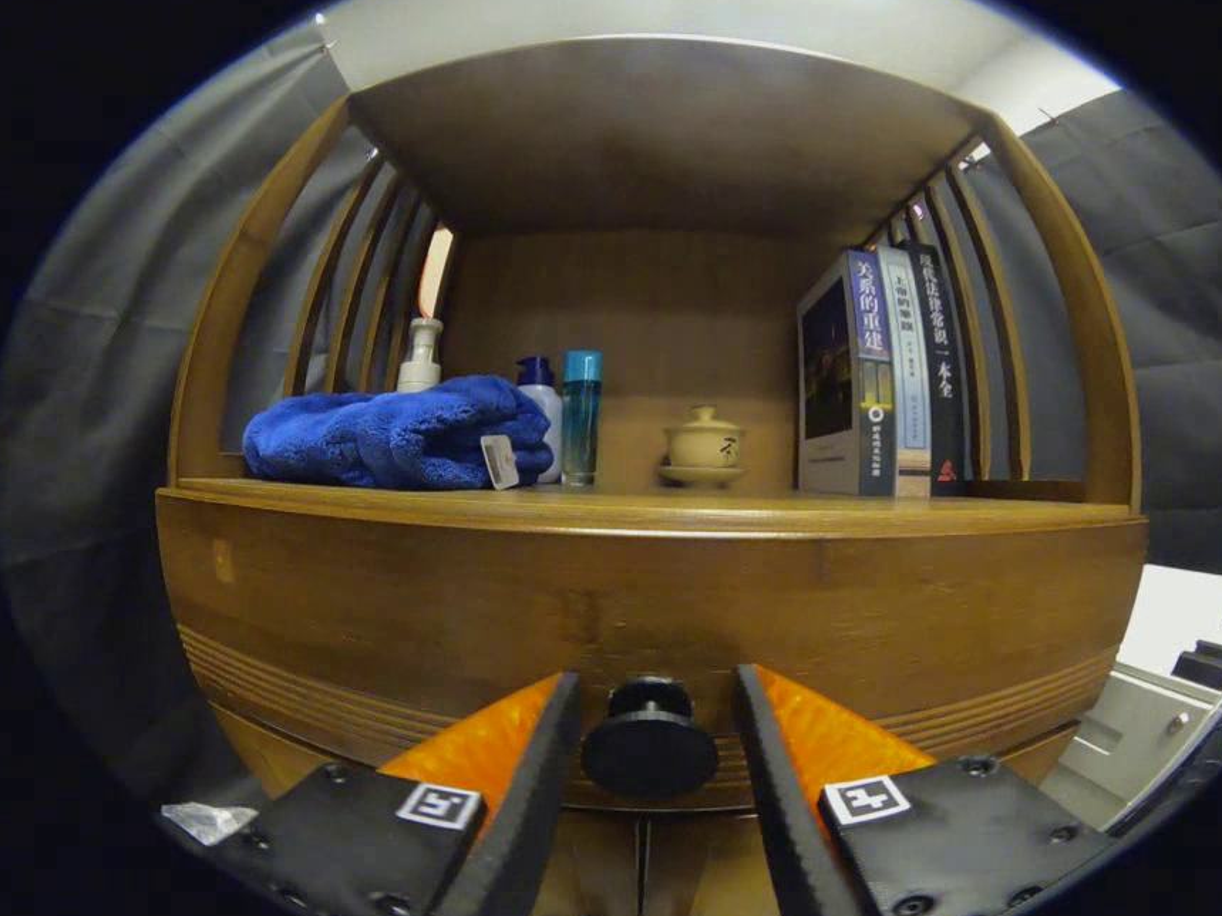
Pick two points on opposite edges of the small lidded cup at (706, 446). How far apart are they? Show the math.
Physical size ≈ 7.0 cm
Endpoints: (666, 444), (740, 448)
Apparent size = √((740 - 666)² + (448 - 444)²) = 74 px
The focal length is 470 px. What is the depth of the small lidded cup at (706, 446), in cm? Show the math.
Depth = focal length · physical size / apparent size = 470 · 7.0 / 74 = 44.5 cm
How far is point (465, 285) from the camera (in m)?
0.510
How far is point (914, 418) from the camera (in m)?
0.337
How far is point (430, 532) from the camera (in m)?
0.147
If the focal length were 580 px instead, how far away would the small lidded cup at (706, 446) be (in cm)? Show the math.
Depth = focal length · physical size / apparent size = 580 · 7.0 / 74 = 54.9 cm
